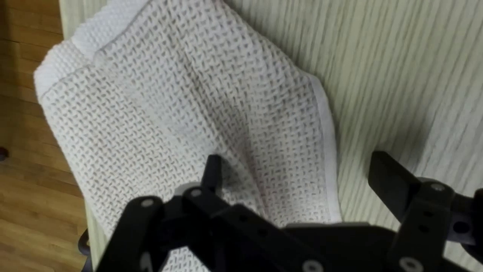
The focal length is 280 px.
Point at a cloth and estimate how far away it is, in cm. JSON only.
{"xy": [168, 87], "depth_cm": 14.7}
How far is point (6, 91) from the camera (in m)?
1.153
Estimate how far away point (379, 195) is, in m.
0.146
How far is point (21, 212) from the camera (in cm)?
140.0
